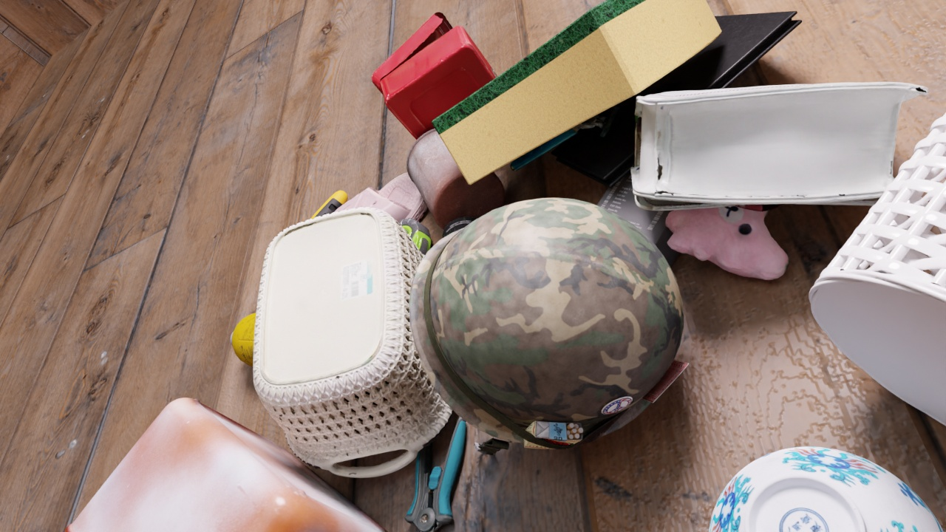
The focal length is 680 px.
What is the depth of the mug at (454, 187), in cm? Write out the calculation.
Endpoints: (429, 130), (478, 217)
Physical span ≈ 11.8 cm
Span in pixels = sqrt((478 - 429)^2 + (217 - 130)^2) = 100 px
Distance from the camera = focal length * physical span / span in pixels = 680 * 11.8 / 100 = 80.2 cm
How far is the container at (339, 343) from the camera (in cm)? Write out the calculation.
Endpoints: (351, 209), (353, 478)
Physical span ≈ 26.5 cm
Span in pixels = sqrt((353 - 351)^2 + (478 - 209)^2) = 269 px
Distance from the camera = focal length * physical span / span in pixels = 680 * 26.5 / 269 = 67.0 cm
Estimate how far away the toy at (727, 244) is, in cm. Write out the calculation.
Endpoints: (668, 240), (788, 262)
Physical span ≈ 10.5 cm
Span in pixels = sqrt((788 - 668)^2 + (262 - 240)^2) = 122 px
Distance from the camera = focal length * physical span / span in pixels = 680 * 10.5 / 122 = 58.5 cm
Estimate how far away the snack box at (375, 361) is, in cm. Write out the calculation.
Endpoints: (386, 301), (386, 420)
Physical span ≈ 13.4 cm
Span in pixels = 420 - 301 = 119 px
Distance from the camera = focal length * physical span / span in pixels = 680 * 13.4 / 119 = 76.6 cm
